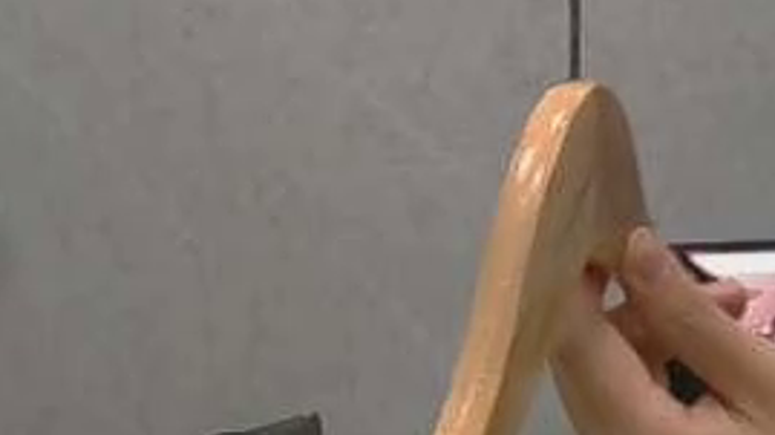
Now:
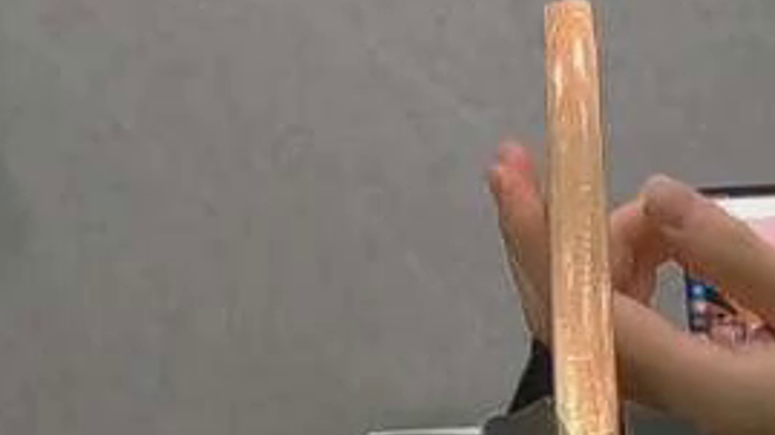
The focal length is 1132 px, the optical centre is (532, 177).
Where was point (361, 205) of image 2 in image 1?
[344, 251]
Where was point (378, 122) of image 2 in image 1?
[364, 167]
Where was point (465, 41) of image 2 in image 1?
[452, 89]
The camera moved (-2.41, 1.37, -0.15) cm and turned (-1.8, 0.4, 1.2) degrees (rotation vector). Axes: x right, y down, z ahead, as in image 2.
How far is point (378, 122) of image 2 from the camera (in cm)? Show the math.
Same point in image 1: (364, 167)
Lens distortion: small
With the camera's turn undone = (364, 167) rotated by (1.8, -0.4, -1.2) degrees = (355, 135)
Shift in x = 355 - 378 = -23 px
Pixels from centre = 355 - 532 = -177 px
Depth = (focal length * move right - pixels from centre * move ahead) / shift = (1132 * (-2.41) - (-177) * (-0.15)) / (-23) = (-2728.12 - 26.55) / (-23) = -2754.67 / (-23) = 119.8 cm
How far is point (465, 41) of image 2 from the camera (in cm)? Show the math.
Same point in image 1: (452, 89)
Lens distortion: small
With the camera's turn undone = (452, 89) rotated by (1.8, -0.4, -1.2) degrees = (442, 55)
Shift in x = 442 - 465 = -23 px
Pixels from centre = 442 - 532 = -90 px
Depth = (focal length * move right - pixels from centre * move ahead) / shift = (1132 * (-2.41) - (-90) * (-0.15)) / (-23) = (-2728.12 - 13.5) / (-23) = -2741.62 / (-23) = 119.2 cm
